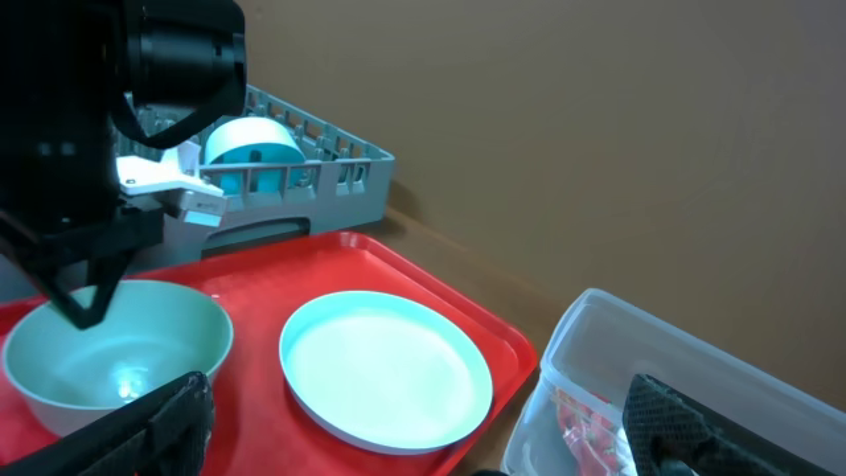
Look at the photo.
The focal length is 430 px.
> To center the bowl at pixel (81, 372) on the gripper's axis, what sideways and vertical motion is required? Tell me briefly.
It's 22.9 centimeters to the left and 13.1 centimeters down.
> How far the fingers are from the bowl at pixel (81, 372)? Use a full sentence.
The straight-line distance between the gripper tips and the bowl at pixel (81, 372) is 30.3 centimeters.
